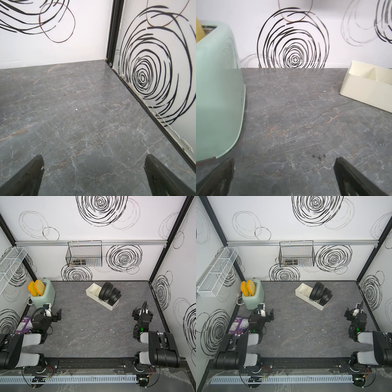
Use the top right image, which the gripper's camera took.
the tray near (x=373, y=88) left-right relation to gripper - right
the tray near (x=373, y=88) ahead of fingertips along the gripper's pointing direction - 8.3 inches
